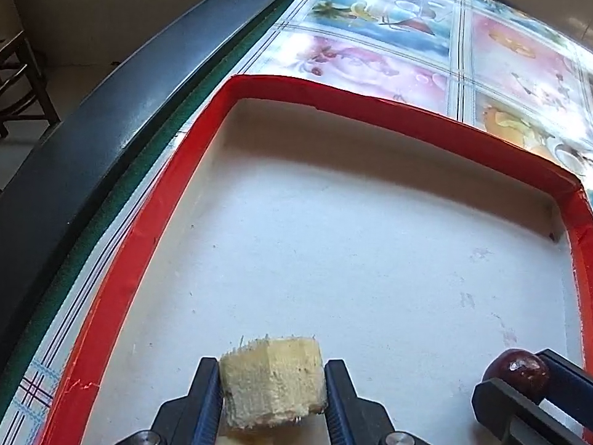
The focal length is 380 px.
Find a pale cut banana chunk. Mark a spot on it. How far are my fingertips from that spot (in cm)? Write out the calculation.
Where the fingertips would meet: at (271, 370), depth ≈ 13.1 cm
Pale cut banana chunk: at (271, 378), depth ≈ 10.1 cm
Ahead = object depth − fingertip depth = 10.1 − 13.1 = -3.0 cm
Right of the fingertips ≈ 0.0 cm
Down from the fingertips ≈ -0.5 cm
Distance = √(ahead² + right² + down²) = √((-3.0)² + 0.0² + (-0.5)²) = 3.0 cm
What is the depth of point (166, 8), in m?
1.119
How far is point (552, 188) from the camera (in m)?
0.162
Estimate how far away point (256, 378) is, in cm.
10.3
